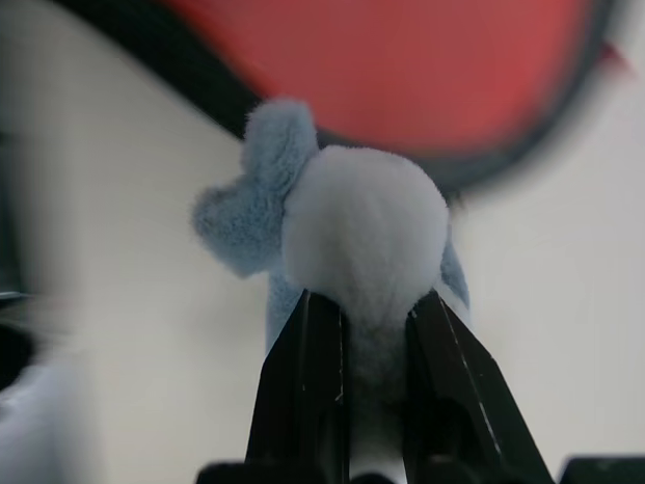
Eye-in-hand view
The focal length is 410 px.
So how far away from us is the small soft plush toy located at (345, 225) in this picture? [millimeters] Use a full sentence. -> In this image, the depth of the small soft plush toy located at (345, 225) is roughly 71 millimeters.
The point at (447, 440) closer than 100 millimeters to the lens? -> Yes
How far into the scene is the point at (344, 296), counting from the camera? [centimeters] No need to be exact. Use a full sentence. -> The range from the camera to the point at (344, 296) is 7 centimeters.
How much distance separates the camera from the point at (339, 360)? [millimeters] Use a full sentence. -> From where the picture was taken, the point at (339, 360) is about 63 millimeters away.
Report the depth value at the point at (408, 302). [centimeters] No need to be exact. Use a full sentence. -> The z-distance from the camera to the point at (408, 302) is 7 centimeters.
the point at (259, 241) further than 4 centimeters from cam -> Yes
